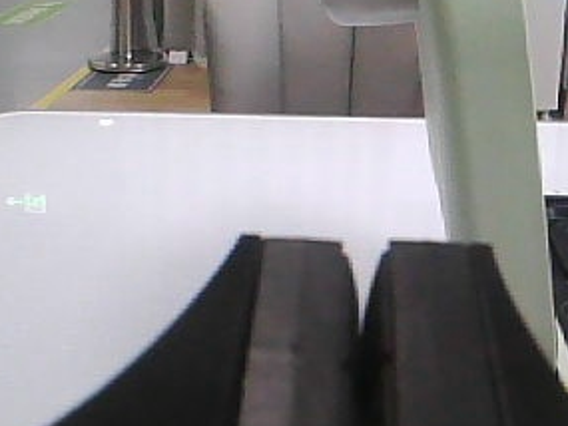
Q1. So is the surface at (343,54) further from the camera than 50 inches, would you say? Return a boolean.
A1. true

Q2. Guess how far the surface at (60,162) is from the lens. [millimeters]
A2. ~823 millimeters

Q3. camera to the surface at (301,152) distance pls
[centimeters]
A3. ~85.2 centimeters

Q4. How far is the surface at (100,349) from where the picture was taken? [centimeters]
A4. ~55.0 centimeters

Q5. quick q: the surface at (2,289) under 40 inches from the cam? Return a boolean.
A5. true

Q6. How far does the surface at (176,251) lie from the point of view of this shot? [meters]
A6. ~0.664 meters

